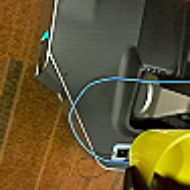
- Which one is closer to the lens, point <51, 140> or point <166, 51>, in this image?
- point <166, 51>
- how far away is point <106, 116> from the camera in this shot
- roughly 18.9 in
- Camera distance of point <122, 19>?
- roughly 18.3 in
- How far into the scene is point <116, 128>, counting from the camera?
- roughly 19.2 in
